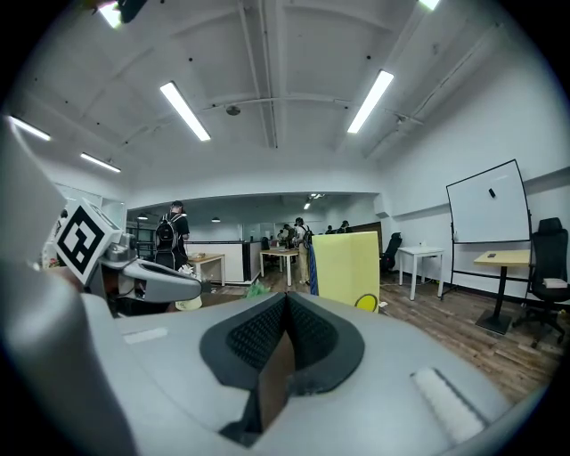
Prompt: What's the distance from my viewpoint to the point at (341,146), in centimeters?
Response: The depth is 279.0 cm.

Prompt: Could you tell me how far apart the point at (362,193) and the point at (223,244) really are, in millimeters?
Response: About 3629 mm.

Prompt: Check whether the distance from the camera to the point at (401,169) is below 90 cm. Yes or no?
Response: no

